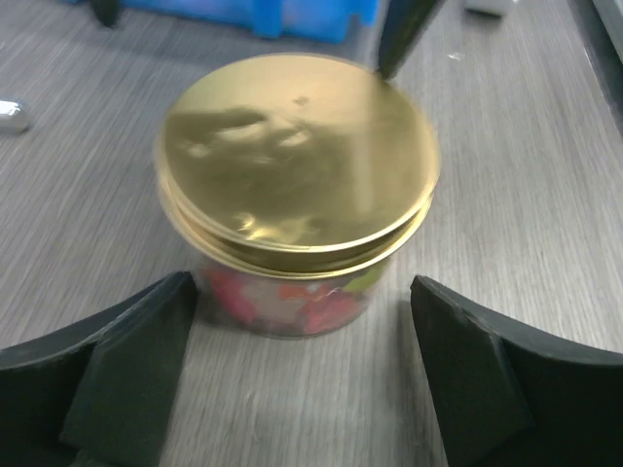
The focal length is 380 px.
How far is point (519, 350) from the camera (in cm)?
7.5
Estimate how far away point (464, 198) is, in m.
0.188
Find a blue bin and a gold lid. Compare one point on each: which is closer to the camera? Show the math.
Blue bin: at (321, 19), depth ≈ 23.5 cm
Gold lid: at (290, 153), depth ≈ 10.7 cm
Depths: 10.7 < 23.5
Closer: gold lid
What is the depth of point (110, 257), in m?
0.159
